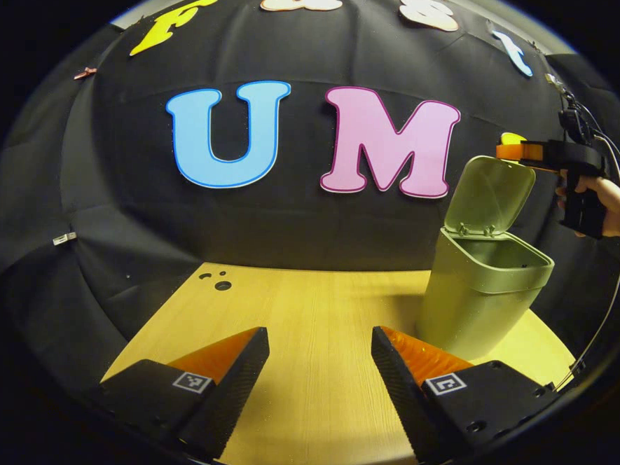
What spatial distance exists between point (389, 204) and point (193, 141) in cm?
55.3

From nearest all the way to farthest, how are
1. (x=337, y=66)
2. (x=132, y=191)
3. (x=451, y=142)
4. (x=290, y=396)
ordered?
(x=290, y=396) < (x=337, y=66) < (x=451, y=142) < (x=132, y=191)

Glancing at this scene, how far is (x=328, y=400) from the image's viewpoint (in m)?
0.287

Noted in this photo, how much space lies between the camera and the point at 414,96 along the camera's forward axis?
0.420 m

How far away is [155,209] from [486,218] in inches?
34.79

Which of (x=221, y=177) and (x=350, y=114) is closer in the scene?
(x=350, y=114)

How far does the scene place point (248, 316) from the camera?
509mm

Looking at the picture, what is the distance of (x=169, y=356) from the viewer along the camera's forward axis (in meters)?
0.342

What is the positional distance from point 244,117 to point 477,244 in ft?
2.094

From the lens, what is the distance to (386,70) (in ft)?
1.281

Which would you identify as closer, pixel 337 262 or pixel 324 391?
pixel 324 391

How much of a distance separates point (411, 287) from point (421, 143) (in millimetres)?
477

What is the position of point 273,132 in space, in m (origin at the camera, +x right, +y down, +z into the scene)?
(-0.088, -0.266, 0.476)

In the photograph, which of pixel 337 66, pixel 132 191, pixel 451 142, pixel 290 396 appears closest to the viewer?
pixel 290 396

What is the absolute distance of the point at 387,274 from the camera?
2.300 feet

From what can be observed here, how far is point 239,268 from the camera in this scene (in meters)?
0.730

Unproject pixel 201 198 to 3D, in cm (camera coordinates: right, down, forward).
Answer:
(-30.1, -10.6, 56.4)

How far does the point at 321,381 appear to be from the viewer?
0.334 meters

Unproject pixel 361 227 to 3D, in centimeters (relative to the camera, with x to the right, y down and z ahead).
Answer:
(14.3, -1.4, 60.7)

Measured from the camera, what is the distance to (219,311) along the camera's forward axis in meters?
0.516

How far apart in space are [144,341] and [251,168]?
0.552 meters

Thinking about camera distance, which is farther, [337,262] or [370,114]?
[337,262]

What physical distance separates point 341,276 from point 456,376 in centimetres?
64.7
